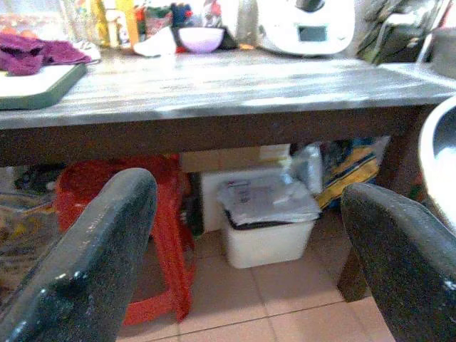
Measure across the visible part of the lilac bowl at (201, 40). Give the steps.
Actual size ≈ 12.1 cm
Edges: (181, 40), (221, 40)
Apparent size = 221 − 181 = 40 px
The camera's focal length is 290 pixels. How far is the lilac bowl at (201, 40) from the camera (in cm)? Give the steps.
Depth = focal length × actual size / apparent size = 290 × 12.1 / 40 = 87.7 cm
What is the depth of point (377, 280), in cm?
8.0
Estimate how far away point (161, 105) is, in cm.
44.9
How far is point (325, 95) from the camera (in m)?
0.514
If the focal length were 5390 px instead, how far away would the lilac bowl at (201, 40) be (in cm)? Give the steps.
Depth = focal length × actual size / apparent size = 5390 × 12.1 / 40 = 1630.5 cm
